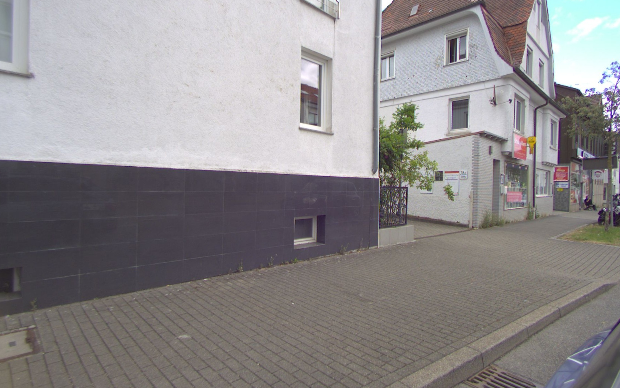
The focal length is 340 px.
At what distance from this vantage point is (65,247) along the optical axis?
3.64 metres

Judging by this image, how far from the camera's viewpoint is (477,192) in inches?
497

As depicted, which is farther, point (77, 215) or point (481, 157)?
point (481, 157)

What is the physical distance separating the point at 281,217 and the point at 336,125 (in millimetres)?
2208

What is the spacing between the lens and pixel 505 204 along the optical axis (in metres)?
14.7

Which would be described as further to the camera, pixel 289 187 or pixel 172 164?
pixel 289 187

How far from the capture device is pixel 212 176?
16.0 feet

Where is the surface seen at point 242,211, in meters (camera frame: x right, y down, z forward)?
(-1.04, 0.26, 5.24)

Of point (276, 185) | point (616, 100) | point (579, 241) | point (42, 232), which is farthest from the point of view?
point (616, 100)

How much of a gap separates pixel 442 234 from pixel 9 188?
1019 cm

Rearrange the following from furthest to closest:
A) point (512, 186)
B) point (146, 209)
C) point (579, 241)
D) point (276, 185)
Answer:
point (512, 186), point (579, 241), point (276, 185), point (146, 209)

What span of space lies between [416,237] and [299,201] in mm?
4751

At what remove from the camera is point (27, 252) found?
343 cm

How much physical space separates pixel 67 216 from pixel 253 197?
2.45 m

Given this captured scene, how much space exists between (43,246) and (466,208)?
1283 cm

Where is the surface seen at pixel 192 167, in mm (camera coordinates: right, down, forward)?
(-1620, -346, 4659)

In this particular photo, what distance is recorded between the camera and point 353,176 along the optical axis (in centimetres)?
715

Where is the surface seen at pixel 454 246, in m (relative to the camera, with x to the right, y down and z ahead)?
(3.57, 1.24, 8.54)

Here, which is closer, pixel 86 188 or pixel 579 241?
pixel 86 188

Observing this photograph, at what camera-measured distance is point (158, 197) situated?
4367 mm

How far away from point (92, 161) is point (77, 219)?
0.64 meters

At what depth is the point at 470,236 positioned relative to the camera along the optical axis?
10.4 meters

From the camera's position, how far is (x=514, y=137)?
47.9ft
